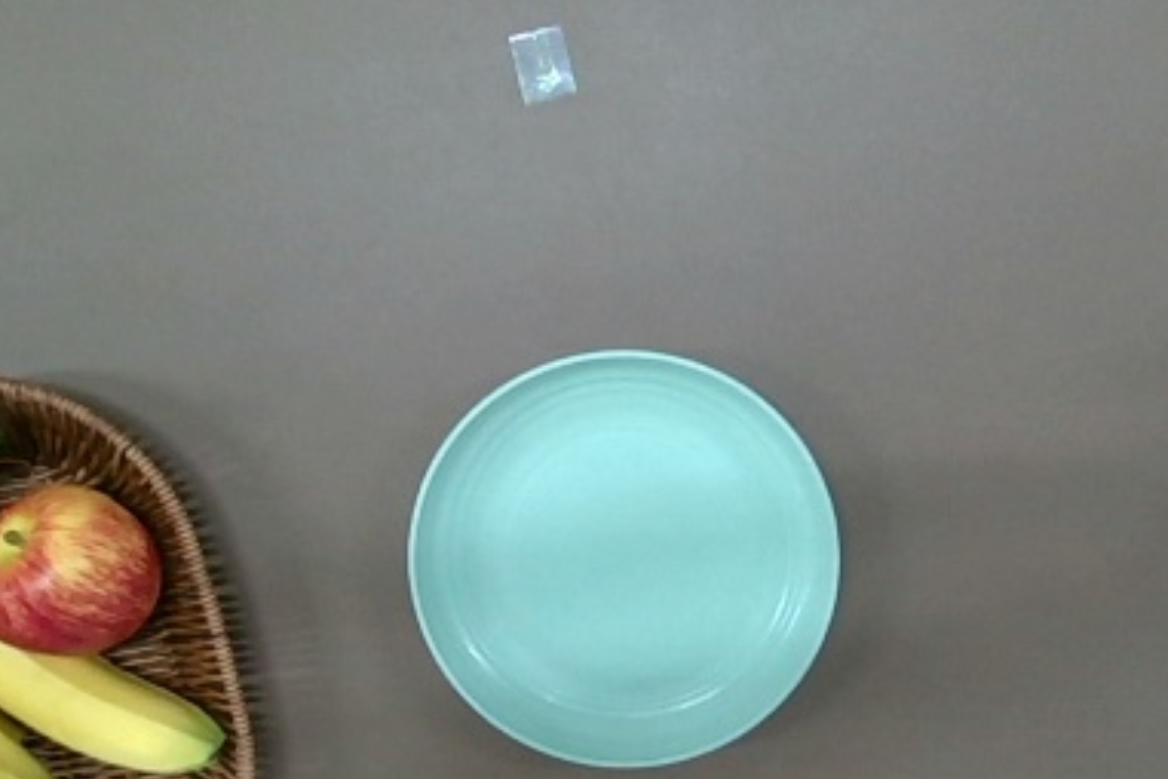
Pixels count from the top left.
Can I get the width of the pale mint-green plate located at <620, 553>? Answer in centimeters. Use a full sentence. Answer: The pale mint-green plate located at <620, 553> has a width of 19.8 centimeters.
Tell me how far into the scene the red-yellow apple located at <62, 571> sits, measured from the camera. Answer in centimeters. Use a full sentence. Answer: From where the picture was taken, the red-yellow apple located at <62, 571> is about 49.6 centimeters away.
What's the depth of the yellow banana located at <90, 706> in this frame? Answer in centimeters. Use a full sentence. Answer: The distance between the lens and the yellow banana located at <90, 706> is 53.1 centimeters.
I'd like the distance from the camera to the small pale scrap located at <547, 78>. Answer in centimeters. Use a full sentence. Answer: Relative to the camera, the small pale scrap located at <547, 78> sits at a depth of 52.8 centimeters.
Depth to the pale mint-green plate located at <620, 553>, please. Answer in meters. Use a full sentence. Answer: The pale mint-green plate located at <620, 553> has a depth from the camera of 0.569 meters.
